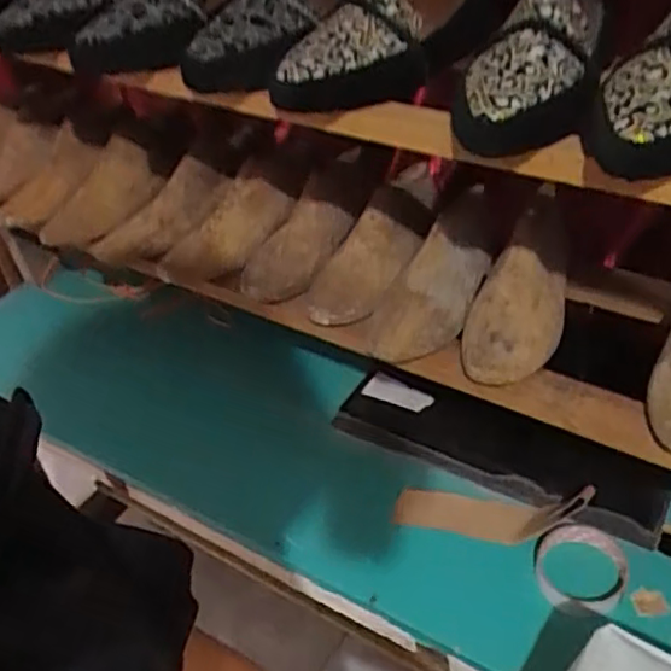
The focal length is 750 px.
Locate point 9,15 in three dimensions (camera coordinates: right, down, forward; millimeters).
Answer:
(-272, -267, 630)

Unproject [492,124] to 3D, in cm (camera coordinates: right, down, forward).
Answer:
(8.8, -11.7, 41.0)

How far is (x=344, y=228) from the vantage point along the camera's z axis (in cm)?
77.3

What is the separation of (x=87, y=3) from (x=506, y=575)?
640 mm

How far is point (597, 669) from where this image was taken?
0.490m

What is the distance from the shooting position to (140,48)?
22.50 inches

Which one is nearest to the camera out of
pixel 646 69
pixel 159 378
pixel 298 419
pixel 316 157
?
pixel 646 69

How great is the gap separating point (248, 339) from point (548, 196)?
470 mm

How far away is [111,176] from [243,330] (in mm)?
268

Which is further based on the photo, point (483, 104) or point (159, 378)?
point (159, 378)

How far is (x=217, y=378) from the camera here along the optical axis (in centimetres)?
103.3

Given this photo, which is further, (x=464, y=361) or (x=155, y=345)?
(x=155, y=345)

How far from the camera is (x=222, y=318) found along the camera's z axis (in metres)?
1.040

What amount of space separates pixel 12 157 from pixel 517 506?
0.725 meters

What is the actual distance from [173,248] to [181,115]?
21.6 cm

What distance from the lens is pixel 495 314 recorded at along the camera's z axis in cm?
64.6

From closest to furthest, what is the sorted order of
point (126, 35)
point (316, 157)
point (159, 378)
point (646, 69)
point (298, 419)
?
1. point (646, 69)
2. point (126, 35)
3. point (316, 157)
4. point (298, 419)
5. point (159, 378)

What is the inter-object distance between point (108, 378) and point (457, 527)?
1.851 feet

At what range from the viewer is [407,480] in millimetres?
820

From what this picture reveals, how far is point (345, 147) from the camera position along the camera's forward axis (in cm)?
78.4

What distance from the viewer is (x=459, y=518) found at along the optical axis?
77.1 cm

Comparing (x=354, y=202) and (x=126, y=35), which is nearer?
(x=126, y=35)

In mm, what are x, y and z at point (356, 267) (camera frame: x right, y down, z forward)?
(20, -64, 703)
